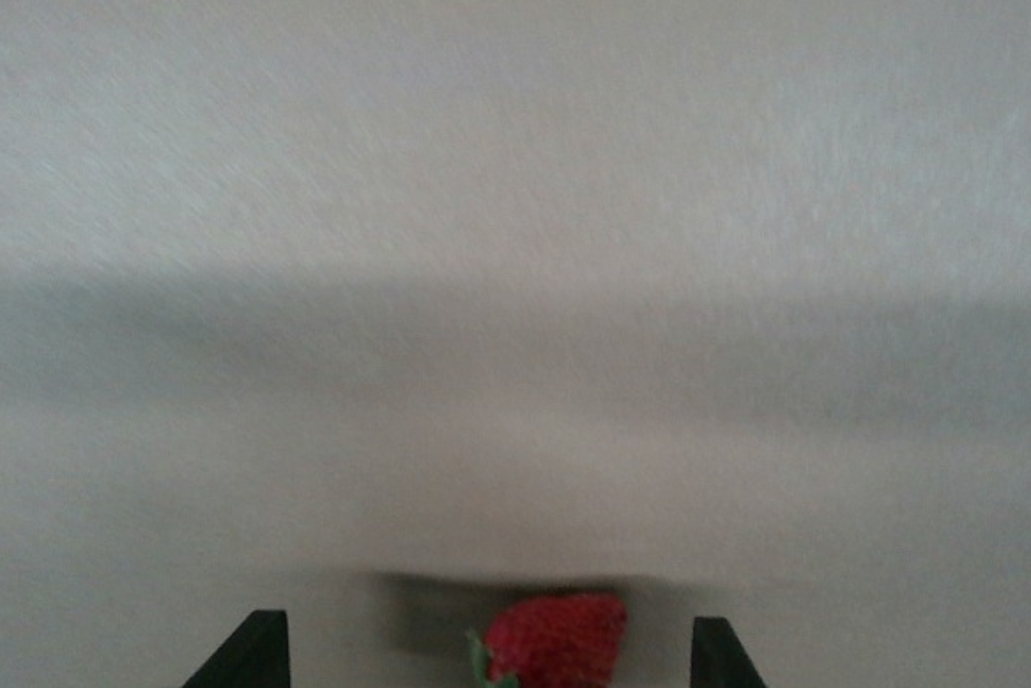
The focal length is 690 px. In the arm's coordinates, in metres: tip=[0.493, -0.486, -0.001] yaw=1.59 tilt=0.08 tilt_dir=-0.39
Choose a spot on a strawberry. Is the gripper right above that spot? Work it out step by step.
Strawberry: at (547, 653)
Where the gripper would land: (491, 654)
Gap right in the image ≈ 0.014 m
Gap up in the image ≈ 0.008 m
Image right, in the arm's axes = (cos(yaw), sin(yaw)) = (cos(1.59), sin(1.59)) = (-0.019, 1.000)
Image up, in the arm's axes = (-sin(yaw), cos(yaw)) = (-1.000, -0.019)
Move = gap right · image right + gap up · image up = 0.014 · (-0.019, 1.000) + 0.008 · (-1.000, -0.019) = (-0.008, 0.014) m
Goal = tip + move = (0.493, -0.486) + (-0.008, 0.014) = (0.485, -0.472) m
Length of the move = √((-0.008)² + 0.014²) = 0.016 m
Lined up (within 0.02 m)? 0.016 < 0.02, so yes
